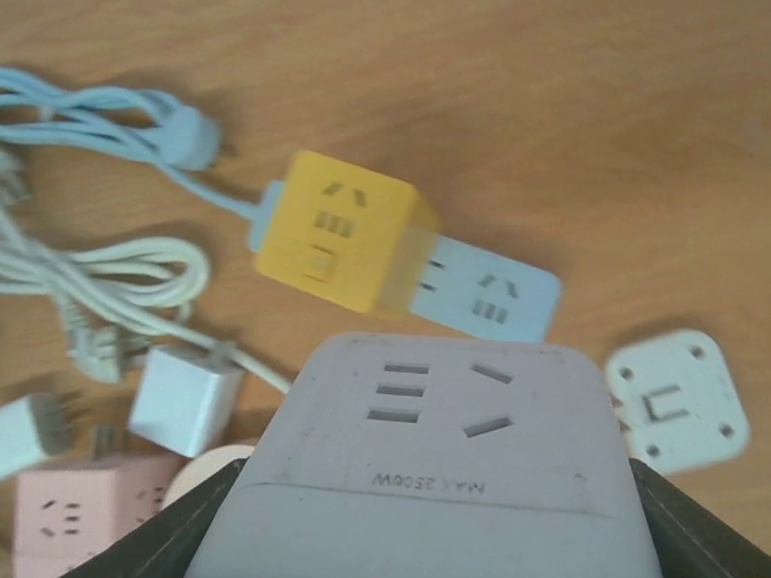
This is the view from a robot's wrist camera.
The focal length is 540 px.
how wide the yellow cube socket near x=348, y=238 is?
[A] 0.048 m [B] 0.203 m [C] 0.126 m [D] 0.078 m
Answer:
D
Jaw opening for the white cube-shaped plastic plug adapter near x=185, y=397?
[A] 0.095 m [B] 0.052 m
Answer:
B
Depth-wise, the white cube-shaped plastic plug adapter near x=185, y=397 or the yellow cube socket near x=348, y=238: which comes first?
[A] the yellow cube socket [B] the white cube-shaped plastic plug adapter
Answer:
A
